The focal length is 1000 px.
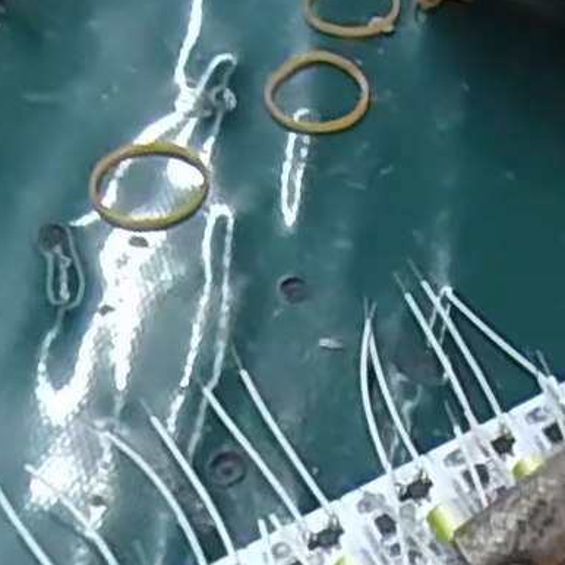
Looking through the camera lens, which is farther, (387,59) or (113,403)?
(387,59)

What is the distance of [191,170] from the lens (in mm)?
276

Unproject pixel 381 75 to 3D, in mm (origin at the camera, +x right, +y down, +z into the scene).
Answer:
(30, -62, 301)

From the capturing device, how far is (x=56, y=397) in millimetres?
236

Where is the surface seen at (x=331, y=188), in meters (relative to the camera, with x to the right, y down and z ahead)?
(0.014, -0.026, 0.274)

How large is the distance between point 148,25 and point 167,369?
0.13 m

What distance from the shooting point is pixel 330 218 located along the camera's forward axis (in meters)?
0.27

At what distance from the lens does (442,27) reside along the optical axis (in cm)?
31.4

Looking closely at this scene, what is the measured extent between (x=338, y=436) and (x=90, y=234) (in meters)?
0.09

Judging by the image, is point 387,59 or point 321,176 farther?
point 387,59

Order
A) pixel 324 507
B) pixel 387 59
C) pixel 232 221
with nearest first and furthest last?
pixel 324 507, pixel 232 221, pixel 387 59

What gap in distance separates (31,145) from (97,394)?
8.5 cm

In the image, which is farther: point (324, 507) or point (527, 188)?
point (527, 188)

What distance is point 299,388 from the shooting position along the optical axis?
235 millimetres

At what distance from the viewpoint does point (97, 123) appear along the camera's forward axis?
0.952ft

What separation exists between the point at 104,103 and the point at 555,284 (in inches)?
5.42

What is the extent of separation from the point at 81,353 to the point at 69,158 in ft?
0.21

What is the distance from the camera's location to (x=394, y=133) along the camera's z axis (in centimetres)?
28.6

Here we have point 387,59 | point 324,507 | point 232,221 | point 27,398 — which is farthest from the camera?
point 387,59

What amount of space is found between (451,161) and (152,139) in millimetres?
83

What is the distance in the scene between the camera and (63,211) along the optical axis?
0.27 m

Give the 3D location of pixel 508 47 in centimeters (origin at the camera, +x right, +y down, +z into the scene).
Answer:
(6.7, -7.0, 29.6)

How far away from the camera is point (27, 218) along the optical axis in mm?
269
